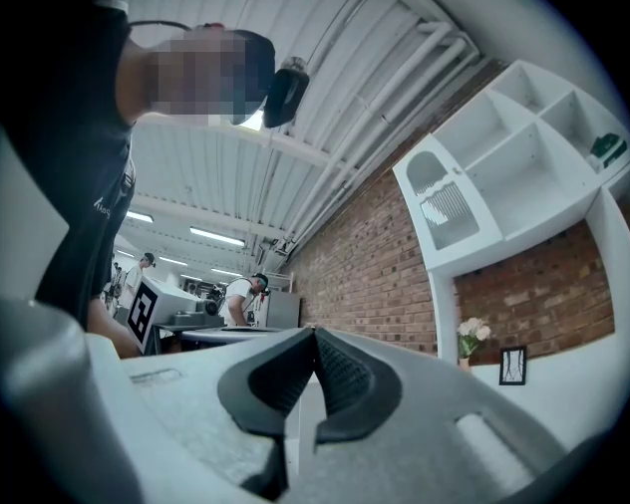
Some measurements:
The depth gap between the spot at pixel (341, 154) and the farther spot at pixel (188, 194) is 2.9 ft.
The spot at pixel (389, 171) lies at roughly 4.2 ft from the camera.
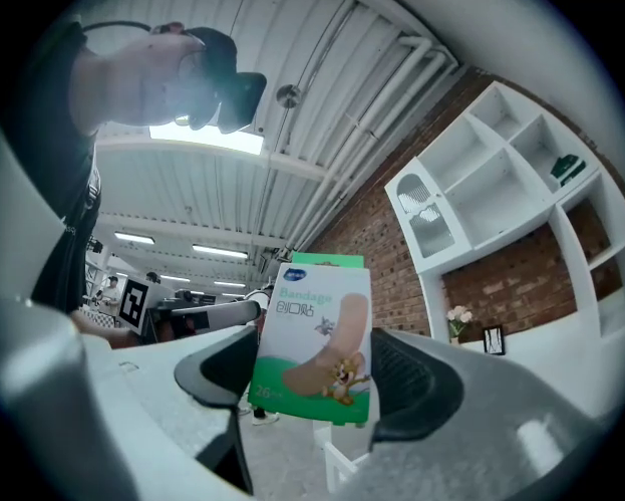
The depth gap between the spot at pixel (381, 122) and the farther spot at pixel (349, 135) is 1.4 ft.
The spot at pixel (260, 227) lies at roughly 9.8 ft from the camera.
